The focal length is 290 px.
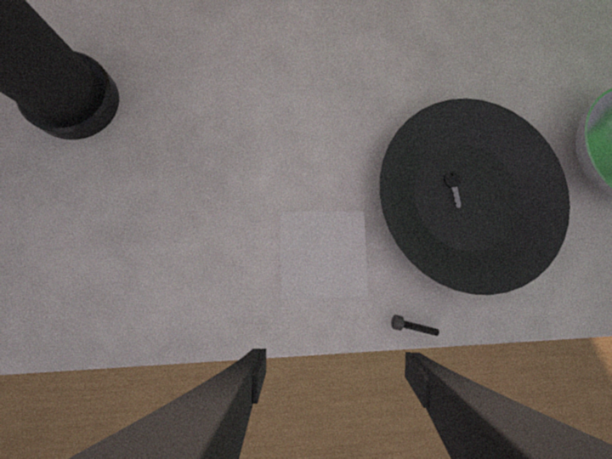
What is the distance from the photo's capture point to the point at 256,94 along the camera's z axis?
33.5 centimetres

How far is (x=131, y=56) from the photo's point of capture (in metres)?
0.327

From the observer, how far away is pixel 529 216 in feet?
1.108

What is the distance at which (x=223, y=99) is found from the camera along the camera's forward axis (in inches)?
13.01

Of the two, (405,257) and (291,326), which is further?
(405,257)

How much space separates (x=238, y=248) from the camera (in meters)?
0.310

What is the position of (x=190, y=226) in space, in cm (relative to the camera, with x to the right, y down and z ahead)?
(-12.0, -0.3, 30.8)

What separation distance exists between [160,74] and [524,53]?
449 mm

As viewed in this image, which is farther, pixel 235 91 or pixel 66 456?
pixel 66 456

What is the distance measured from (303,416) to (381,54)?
3.426 feet

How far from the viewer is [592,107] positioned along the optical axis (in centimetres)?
33.1

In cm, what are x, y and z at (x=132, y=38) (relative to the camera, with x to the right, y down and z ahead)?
(-19.5, -21.4, 33.0)

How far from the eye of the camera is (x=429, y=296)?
0.322 metres

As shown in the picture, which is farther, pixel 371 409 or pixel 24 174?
pixel 371 409

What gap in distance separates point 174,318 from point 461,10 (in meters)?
0.503

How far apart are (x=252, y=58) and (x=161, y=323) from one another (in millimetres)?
306

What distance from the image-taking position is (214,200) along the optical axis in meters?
0.314
